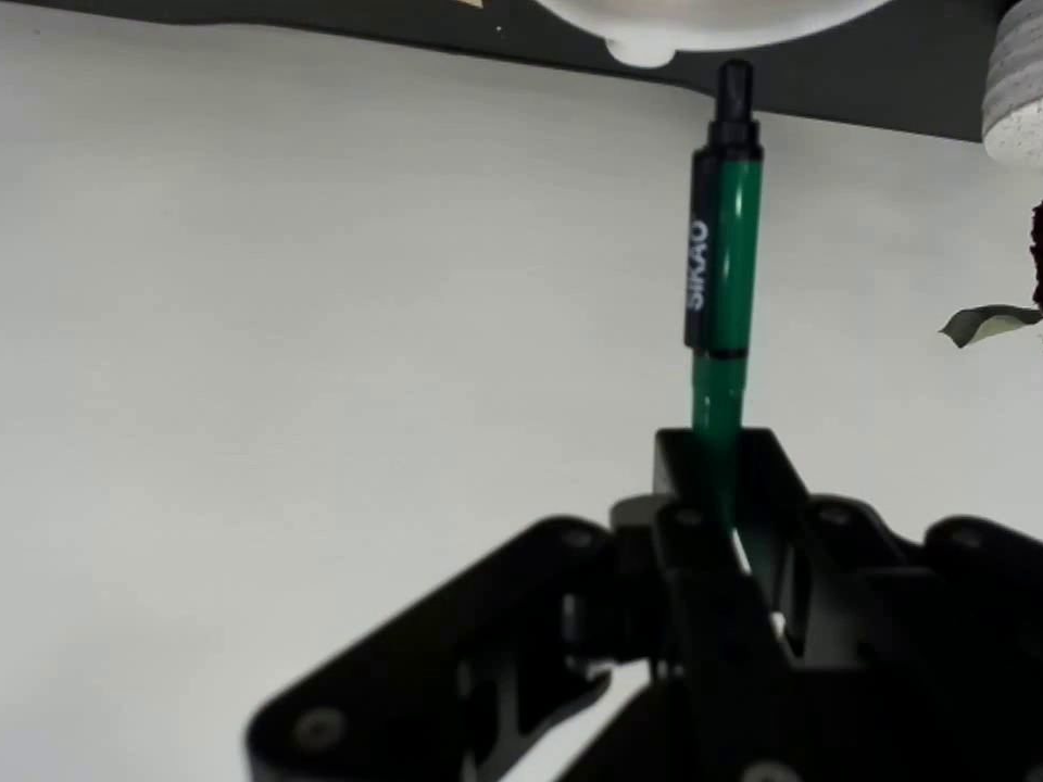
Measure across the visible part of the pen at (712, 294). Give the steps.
Actual size ≈ 1.2 cm
Endpoints: (686, 293), (753, 298)
Size in pixels = √((753 − 686)² + (298 − 293)²) = 67 px
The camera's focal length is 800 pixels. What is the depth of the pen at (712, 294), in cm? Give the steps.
Depth = focal length × actual size ÷ size in pixels = 800 × 1.2 ÷ 67 = 14.3 cm
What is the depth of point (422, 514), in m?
0.500
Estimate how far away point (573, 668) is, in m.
0.123
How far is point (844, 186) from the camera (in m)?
0.505
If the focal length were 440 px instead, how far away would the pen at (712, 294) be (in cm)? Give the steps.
Depth = focal length × actual size ÷ size in pixels = 440 × 1.2 ÷ 67 = 7.9 cm
